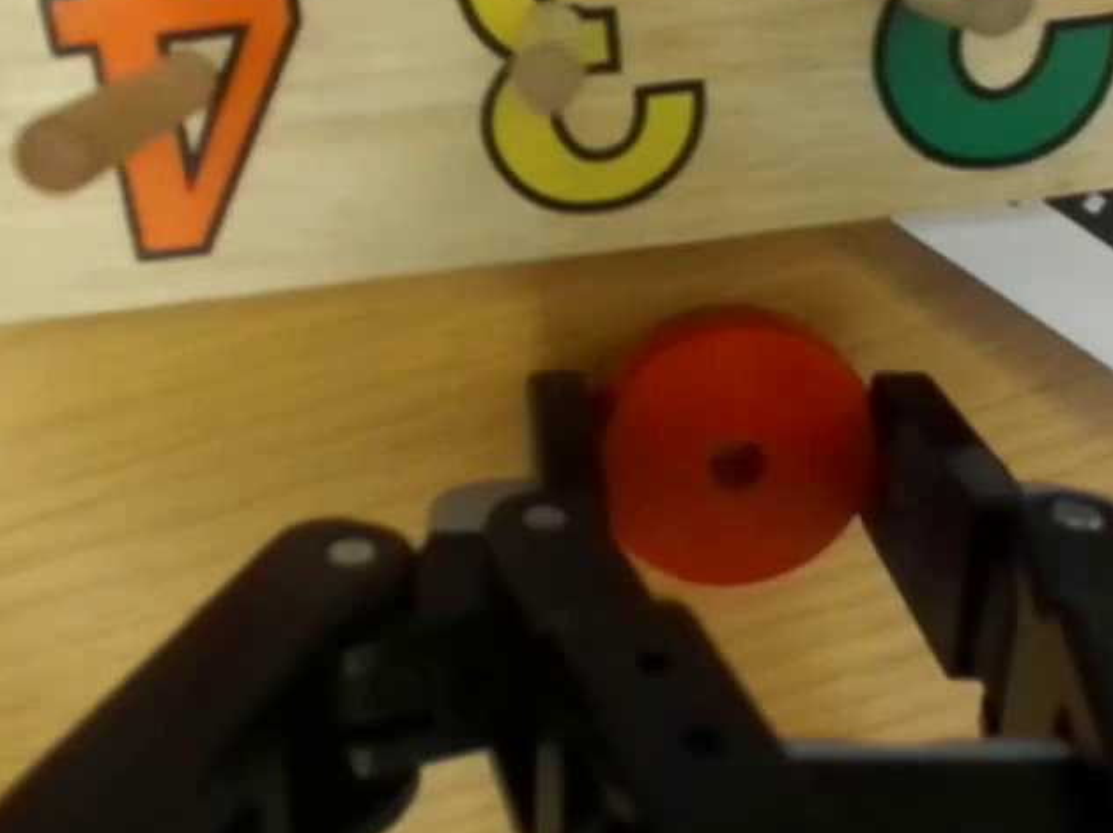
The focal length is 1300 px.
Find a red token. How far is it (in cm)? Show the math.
Pixel: (733, 397)
Edge pixels: (736, 308), (736, 584)
Span in pixels = 584 − 308 = 276 px
True span ≈ 3.5 cm
Distance from the camera = focal length × true span ÷ span in pixels = 1300 × 3.5 ÷ 276 = 16.5 cm
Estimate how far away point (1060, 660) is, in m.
0.100
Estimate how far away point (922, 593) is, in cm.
14.7
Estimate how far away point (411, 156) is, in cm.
14.7
